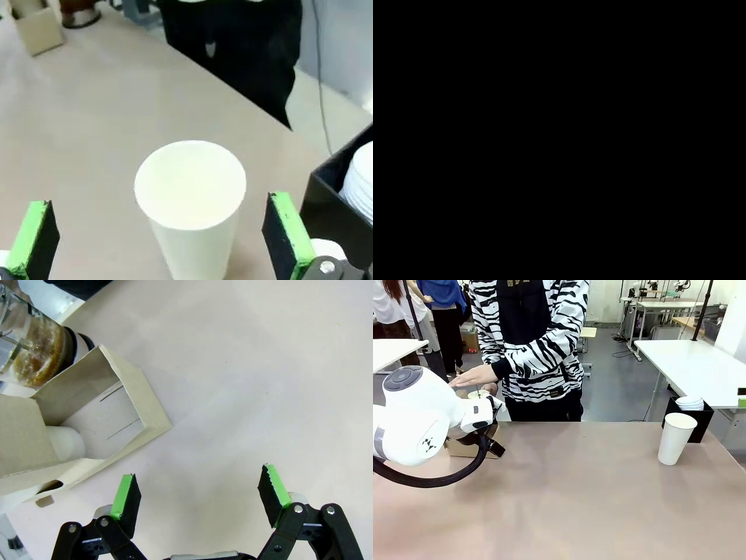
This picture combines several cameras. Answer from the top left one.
**Question:** whats closer to the camera the cup at (192, 210) or the jug at (78, 2)
**Answer:** The cup.

**Question:** Figure out whether the spot at (281, 33) or the spot at (251, 127) is nearer the camera.
**Answer:** The spot at (251, 127) is nearer the lens.

**Question:** Which has more distance from the camera: the spot at (159, 213) or the spot at (147, 140)?
**Answer:** The spot at (147, 140), by depth.

**Question:** the depth at the spot at (95, 46)? Roughly is fine.
**Answer:** Around 77 cm.

**Question:** Tell me if the spot at (291, 139) is nearer to the camera than 80 cm. Write 1 for yes and 0 for no.
**Answer:** 1

**Question:** How far from the camera would you say the spot at (49, 184) is? Roughly is fine.
**Answer:** That's 52 cm.

